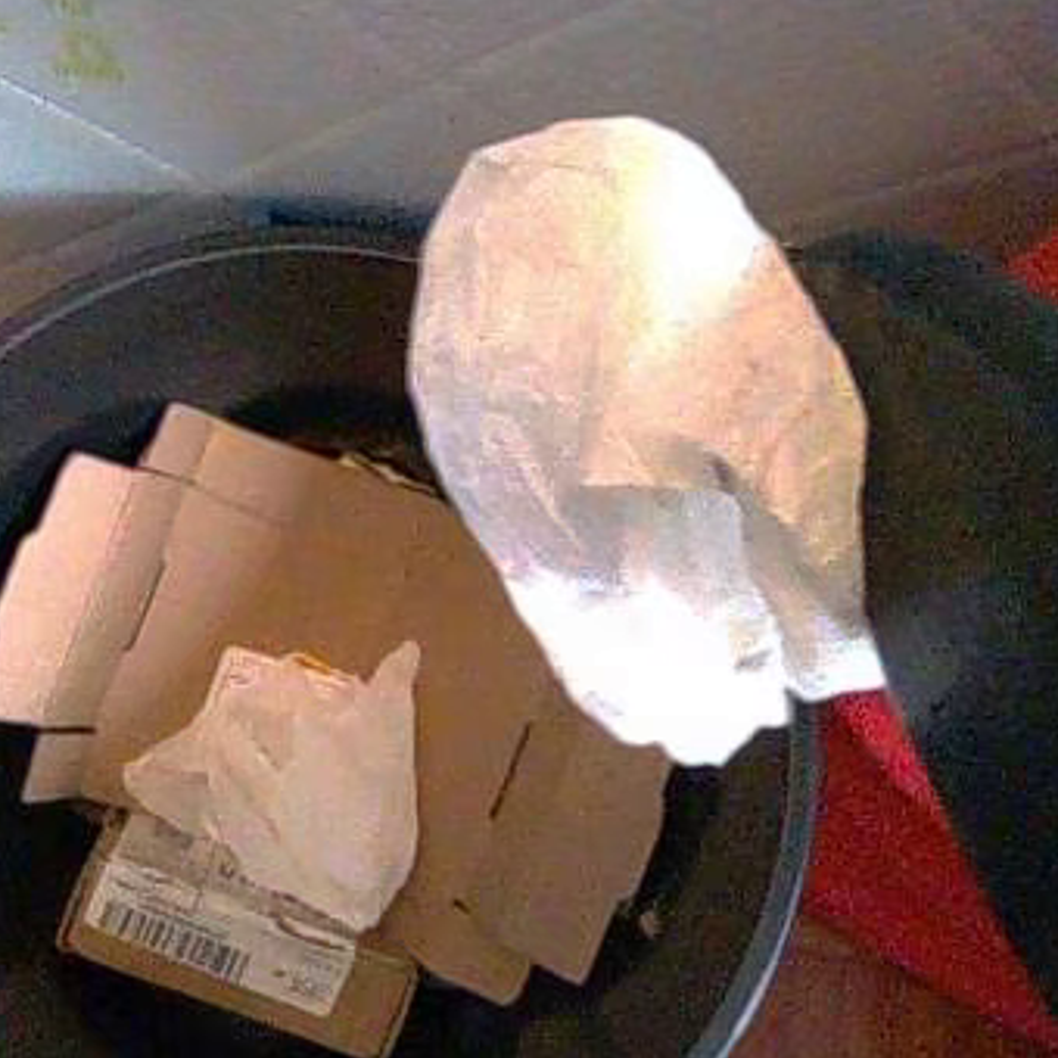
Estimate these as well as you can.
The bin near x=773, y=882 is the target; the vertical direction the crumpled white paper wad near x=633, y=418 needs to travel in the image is down.
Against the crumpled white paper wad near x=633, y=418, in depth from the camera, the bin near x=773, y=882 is farther.
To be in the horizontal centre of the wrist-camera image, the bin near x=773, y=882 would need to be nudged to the left.
